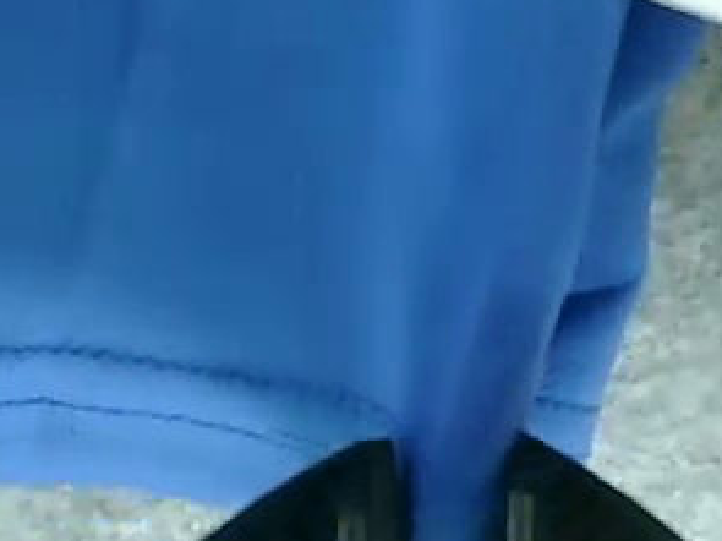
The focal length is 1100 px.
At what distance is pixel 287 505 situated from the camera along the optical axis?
0.387 feet

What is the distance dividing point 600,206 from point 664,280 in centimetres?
2.0

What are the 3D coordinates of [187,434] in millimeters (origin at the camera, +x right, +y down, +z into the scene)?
(-22, 21, 144)

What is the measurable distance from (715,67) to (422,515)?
7.0 cm

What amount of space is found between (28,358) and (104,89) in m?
0.035

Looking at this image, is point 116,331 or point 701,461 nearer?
point 116,331

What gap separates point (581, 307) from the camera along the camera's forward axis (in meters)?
0.151

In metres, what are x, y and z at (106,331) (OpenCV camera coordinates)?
(-0.031, 0.007, 0.138)

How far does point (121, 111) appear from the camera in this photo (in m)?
0.128

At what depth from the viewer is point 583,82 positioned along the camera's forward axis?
0.117 m

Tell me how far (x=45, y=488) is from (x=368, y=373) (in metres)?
0.050

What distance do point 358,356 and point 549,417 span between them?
0.105ft

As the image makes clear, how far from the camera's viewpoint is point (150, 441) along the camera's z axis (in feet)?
0.470

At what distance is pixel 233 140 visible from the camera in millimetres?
130

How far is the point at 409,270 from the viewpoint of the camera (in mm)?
133

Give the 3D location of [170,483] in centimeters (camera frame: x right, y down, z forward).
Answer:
(-2.5, 2.8, 14.6)

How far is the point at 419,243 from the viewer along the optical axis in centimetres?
13.1

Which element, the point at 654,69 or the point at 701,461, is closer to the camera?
the point at 654,69

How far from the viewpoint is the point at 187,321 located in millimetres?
140

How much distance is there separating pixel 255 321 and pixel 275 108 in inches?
1.09

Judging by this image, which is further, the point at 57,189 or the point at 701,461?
the point at 701,461
